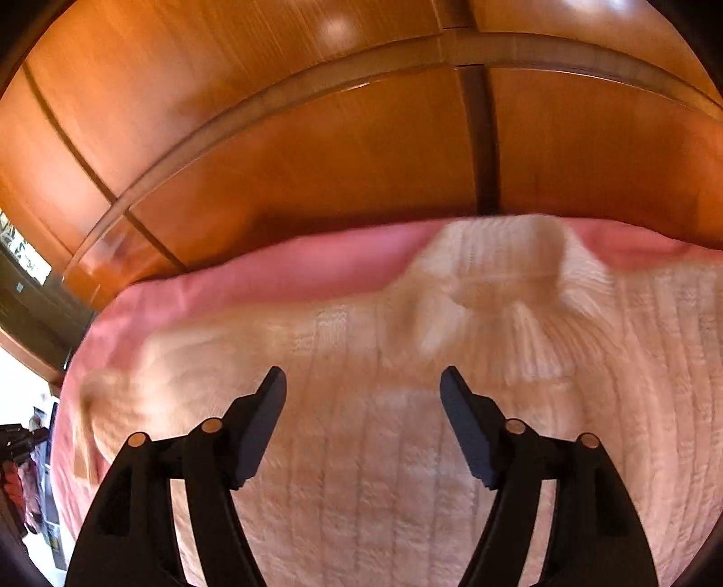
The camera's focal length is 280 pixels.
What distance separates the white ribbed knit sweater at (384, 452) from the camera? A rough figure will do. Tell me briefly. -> It's about 132 mm away.
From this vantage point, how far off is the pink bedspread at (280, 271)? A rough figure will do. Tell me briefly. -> Around 222 mm.
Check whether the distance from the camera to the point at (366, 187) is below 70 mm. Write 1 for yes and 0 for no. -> 0
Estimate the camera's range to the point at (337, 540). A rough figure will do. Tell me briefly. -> I'd say 108 mm.
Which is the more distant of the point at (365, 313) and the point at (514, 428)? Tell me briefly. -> The point at (365, 313) is farther.
